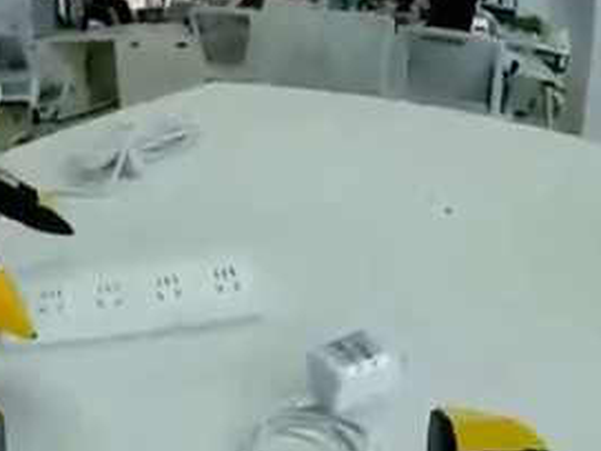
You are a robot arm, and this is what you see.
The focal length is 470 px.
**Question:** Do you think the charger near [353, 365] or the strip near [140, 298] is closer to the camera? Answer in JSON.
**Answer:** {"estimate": "charger"}

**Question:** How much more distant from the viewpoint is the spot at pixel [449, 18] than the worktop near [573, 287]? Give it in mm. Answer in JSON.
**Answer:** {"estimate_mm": 1582}

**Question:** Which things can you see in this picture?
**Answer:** Table, power strip, charger, cables, chairs, yellow and black gripper parts

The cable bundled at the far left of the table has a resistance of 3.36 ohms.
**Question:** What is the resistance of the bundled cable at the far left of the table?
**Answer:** Its resistance is 3.36 ohms.

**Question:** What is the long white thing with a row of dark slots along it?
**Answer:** It is a power strip with four sets of sockets.

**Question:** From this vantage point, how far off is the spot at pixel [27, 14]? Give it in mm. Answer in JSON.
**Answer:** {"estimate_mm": 3308}

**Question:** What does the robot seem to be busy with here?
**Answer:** Handling electrical items on a table, perhaps plugging in a charger

